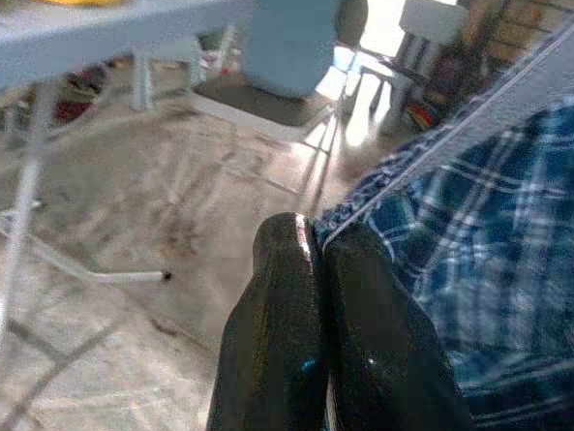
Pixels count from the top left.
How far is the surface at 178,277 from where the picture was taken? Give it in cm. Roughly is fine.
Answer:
105 cm.
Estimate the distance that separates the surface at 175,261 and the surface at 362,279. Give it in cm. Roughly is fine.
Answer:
108 cm.
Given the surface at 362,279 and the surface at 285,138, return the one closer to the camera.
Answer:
The surface at 362,279.
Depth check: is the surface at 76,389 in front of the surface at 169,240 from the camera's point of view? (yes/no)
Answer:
Yes.
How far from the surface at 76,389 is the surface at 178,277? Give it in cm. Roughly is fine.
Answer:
34 cm.
